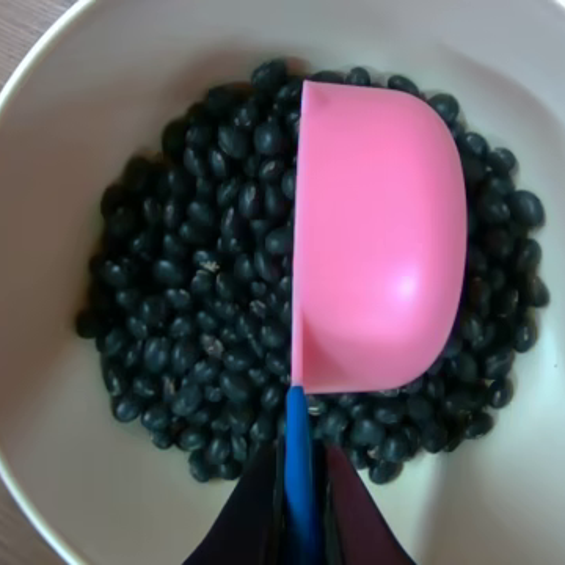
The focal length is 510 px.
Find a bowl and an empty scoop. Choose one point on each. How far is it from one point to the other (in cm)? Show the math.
Bowl: at (11, 204), depth ~ 12.9 cm
Empty scoop: at (380, 236), depth ~ 10.6 cm
Difference in the image plane ~ 9.1 cm
Depth difference = 12.9 - 10.6 = 2.3 cm
Distance = sqrt(difference in the image plane**2 + depth difference**2) = sqrt(9.1**2 + 2.3**2) = 9.4 cm
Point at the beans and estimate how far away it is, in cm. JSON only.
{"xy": [184, 314], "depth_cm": 16.2}
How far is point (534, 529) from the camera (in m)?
0.126
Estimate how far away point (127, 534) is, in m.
0.140
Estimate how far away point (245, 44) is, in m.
0.139
